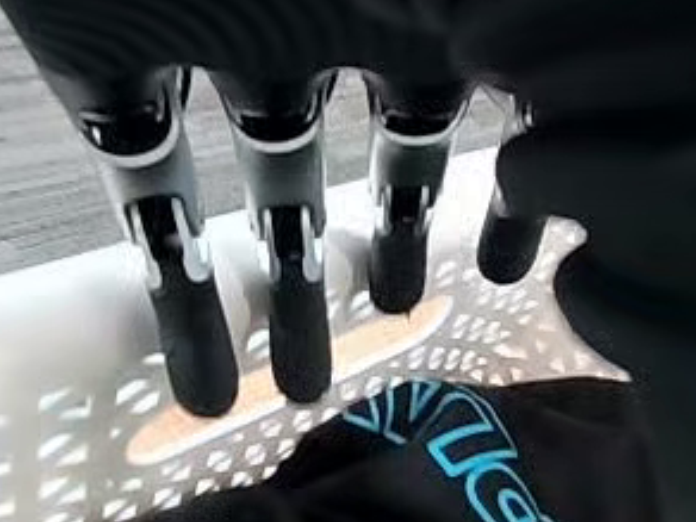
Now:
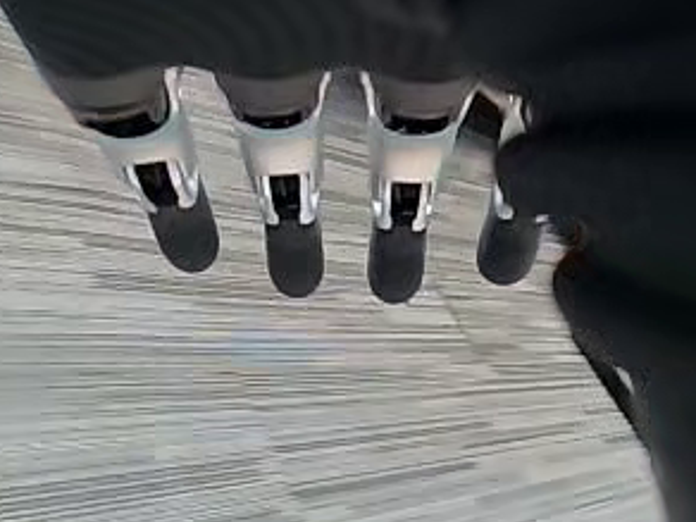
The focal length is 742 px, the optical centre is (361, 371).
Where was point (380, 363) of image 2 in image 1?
hidden
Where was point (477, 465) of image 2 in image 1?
hidden
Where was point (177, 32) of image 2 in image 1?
on the gripper
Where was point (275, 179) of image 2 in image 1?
on the gripper
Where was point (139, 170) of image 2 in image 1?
on the gripper
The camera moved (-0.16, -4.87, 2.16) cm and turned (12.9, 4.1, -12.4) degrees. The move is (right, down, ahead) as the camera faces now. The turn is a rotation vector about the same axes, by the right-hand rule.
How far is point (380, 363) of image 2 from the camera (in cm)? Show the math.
In image 1: hidden, so can't triangulate
Depth ≈ 100.3 cm
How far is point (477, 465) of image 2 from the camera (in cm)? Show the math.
In image 1: hidden, so can't triangulate
Depth ≈ 101.2 cm
